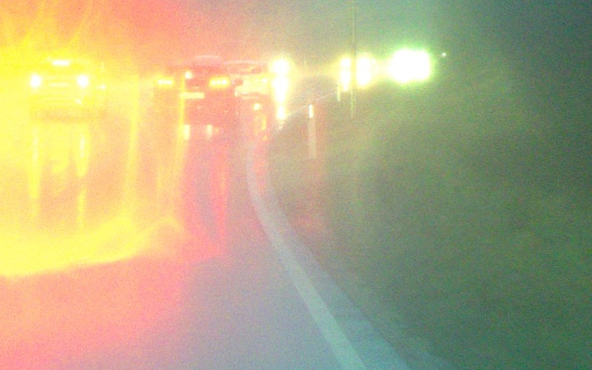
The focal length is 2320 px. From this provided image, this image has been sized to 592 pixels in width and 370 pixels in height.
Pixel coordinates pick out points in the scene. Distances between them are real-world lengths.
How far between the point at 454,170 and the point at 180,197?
14.2 m

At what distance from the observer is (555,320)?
1474 cm

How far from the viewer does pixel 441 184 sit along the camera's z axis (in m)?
30.9

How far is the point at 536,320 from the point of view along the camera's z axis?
14.0m

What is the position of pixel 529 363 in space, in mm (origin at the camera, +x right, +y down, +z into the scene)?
(1247, 951, 12577)

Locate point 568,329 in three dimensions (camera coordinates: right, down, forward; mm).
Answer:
(1615, 853, 13940)

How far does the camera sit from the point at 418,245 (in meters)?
21.2

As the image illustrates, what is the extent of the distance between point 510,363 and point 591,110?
2299 centimetres

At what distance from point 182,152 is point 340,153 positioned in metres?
12.4

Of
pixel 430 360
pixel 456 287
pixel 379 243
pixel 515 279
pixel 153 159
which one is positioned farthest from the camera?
pixel 153 159

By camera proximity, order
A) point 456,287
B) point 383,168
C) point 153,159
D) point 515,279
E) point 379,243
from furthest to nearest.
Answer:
point 153,159 → point 383,168 → point 379,243 → point 515,279 → point 456,287

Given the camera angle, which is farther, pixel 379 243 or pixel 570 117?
pixel 570 117

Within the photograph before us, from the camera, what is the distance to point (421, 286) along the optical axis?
17429 millimetres

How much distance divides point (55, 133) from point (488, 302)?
44346mm

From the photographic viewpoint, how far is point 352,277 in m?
18.7

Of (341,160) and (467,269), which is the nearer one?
(467,269)

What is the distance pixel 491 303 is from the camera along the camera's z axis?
16104 mm

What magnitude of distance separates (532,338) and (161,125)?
111ft

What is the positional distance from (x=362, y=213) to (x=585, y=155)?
1012 centimetres

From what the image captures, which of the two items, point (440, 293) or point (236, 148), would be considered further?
point (236, 148)

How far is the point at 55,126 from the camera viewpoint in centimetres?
5925

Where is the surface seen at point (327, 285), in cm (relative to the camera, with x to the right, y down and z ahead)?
(22, 72, 1682)

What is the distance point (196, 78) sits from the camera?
4706 centimetres
